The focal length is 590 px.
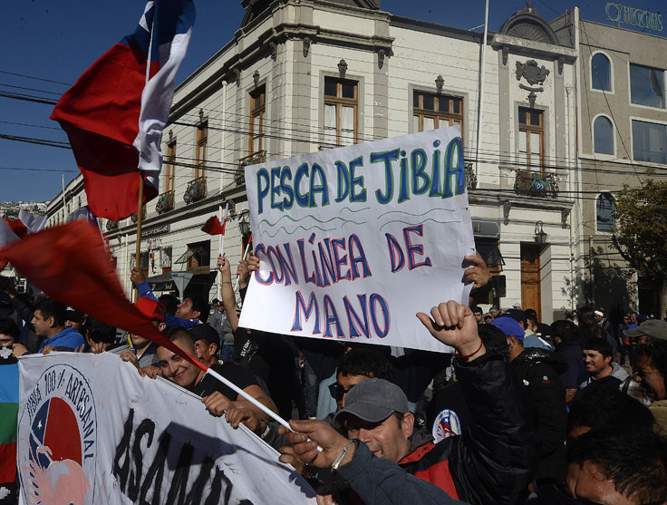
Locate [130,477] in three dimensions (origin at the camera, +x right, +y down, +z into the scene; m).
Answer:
(-0.95, 1.05, 2.77)

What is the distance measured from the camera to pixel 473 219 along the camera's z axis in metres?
18.0

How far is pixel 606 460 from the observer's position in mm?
1633

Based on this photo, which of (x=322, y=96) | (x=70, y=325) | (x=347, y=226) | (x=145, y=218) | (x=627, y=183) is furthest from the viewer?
(x=145, y=218)

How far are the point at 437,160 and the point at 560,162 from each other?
1846 cm

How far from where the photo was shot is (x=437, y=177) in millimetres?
3125

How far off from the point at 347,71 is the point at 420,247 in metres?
15.3

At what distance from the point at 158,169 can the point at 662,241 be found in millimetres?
17103

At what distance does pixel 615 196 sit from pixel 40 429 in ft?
68.2

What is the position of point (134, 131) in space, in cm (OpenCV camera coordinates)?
(-167, -101, 498)

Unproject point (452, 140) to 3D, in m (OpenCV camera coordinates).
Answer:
(0.61, -0.57, 3.05)

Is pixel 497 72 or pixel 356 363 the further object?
pixel 497 72

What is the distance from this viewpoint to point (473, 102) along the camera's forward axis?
1905cm

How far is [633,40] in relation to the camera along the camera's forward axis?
21461 millimetres

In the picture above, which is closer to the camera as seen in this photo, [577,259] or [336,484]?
[336,484]

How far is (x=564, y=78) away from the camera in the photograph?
66.2 feet

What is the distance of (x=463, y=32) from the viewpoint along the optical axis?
18.9m

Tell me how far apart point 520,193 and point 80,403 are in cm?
1785

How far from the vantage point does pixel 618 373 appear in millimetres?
4889

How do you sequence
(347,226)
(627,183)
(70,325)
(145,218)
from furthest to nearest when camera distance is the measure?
(145,218), (627,183), (70,325), (347,226)

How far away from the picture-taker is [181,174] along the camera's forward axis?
24.6m

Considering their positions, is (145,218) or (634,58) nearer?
(634,58)

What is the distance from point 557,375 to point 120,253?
30.7 m
